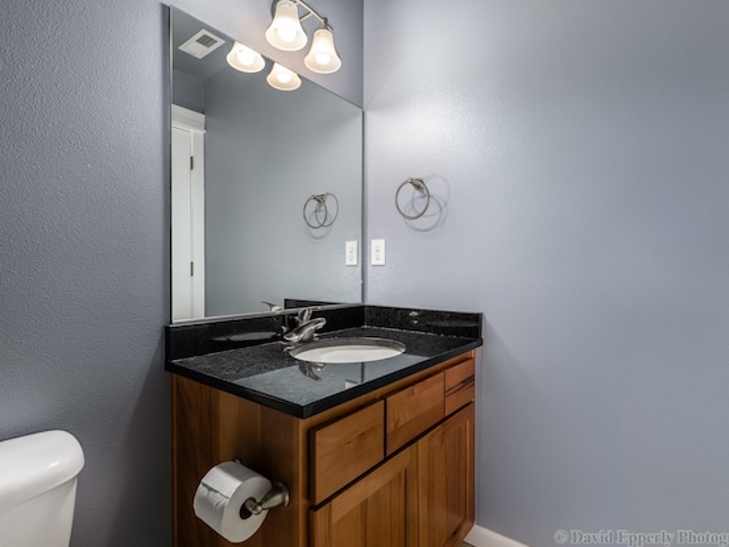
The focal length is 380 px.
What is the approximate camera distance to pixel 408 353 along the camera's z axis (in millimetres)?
1240

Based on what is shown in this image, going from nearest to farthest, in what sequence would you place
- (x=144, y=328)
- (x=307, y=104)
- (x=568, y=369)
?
(x=144, y=328) < (x=568, y=369) < (x=307, y=104)

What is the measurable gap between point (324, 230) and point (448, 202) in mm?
561

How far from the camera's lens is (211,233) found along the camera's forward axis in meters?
1.26

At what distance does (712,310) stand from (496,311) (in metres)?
0.61

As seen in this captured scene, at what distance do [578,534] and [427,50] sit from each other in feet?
6.38

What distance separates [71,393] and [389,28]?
187 centimetres

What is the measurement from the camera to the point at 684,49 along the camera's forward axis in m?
1.15

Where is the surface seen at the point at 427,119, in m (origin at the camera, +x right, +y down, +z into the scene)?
(0.27, -0.66, 1.62)

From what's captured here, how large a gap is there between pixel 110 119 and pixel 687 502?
6.55 feet

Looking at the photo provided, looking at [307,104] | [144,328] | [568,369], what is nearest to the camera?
[144,328]

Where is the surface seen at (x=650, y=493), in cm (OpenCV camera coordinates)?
(90, 69, 120)

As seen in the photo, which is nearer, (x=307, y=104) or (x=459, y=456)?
(x=459, y=456)

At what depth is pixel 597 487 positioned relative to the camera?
127cm

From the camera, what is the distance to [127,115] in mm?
1029

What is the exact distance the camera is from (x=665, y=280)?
46.1 inches

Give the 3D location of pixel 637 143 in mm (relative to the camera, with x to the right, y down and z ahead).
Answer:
(863, -414, 1212)

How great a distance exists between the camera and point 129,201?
3.40 ft

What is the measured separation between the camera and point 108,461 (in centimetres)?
99

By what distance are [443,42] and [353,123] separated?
51 centimetres

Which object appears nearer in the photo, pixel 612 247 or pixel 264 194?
pixel 612 247

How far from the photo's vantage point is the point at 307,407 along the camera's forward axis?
2.54 feet

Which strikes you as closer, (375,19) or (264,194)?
(264,194)
